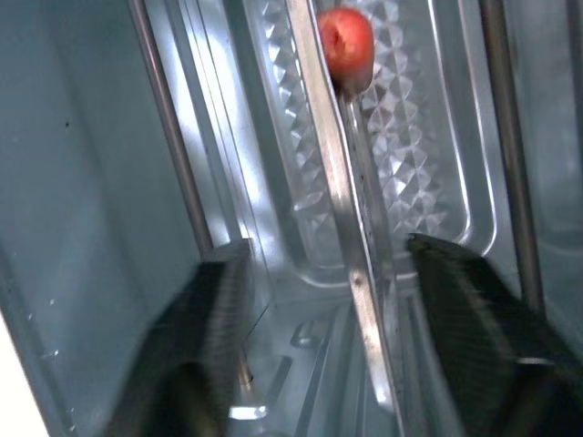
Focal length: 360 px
Are the camera and pixel [178, 301] separated by more than 3 centimeters?
A. No
B. Yes
-> B.
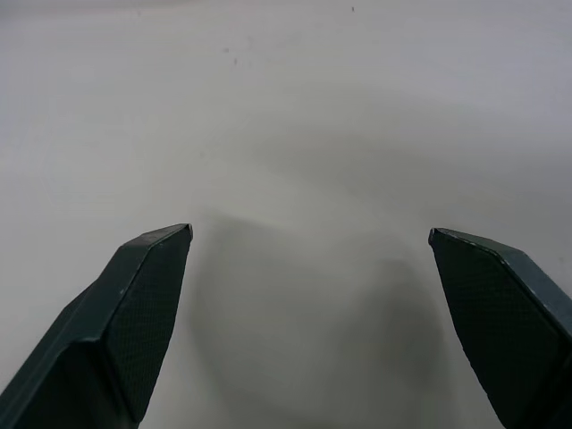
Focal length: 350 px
Are the camera and pixel [120, 403] separated by more than 3 centimeters?
A. Yes
B. No
-> A.
